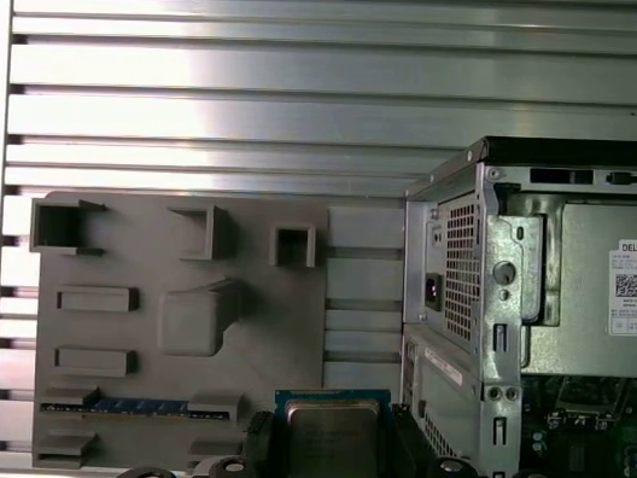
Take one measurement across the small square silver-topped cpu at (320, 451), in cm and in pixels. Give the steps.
True size ≈ 2.8 cm
Edge pixels: (288, 451), (378, 451)
Size in the image = 378 − 288 = 90 px
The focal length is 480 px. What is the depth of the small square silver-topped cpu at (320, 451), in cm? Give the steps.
Depth = focal length × true size ÷ size in the image = 480 × 2.8 ÷ 90 = 14.9 cm
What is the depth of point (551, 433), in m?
0.346
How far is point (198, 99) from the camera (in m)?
0.372
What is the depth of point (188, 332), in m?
0.222
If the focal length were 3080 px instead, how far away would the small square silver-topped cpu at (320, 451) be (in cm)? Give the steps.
Depth = focal length × true size ÷ size in the image = 3080 × 2.8 ÷ 90 = 95.8 cm
